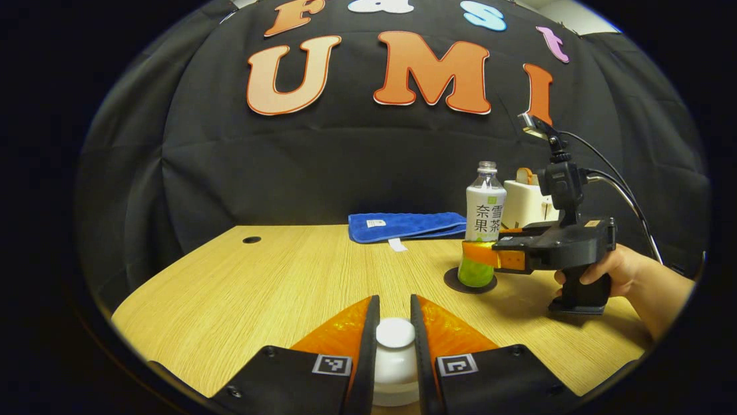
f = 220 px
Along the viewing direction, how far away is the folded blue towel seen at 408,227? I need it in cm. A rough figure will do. That's 54 centimetres.
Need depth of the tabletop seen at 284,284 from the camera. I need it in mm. It's roughly 321 millimetres from the lens.
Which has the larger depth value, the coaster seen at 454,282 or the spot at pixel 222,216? The spot at pixel 222,216 is further away.
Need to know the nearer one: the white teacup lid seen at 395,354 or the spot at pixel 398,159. the white teacup lid seen at 395,354
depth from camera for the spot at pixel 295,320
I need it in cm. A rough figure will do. Looks like 23 centimetres.
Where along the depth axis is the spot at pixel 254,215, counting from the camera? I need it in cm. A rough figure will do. About 63 centimetres.
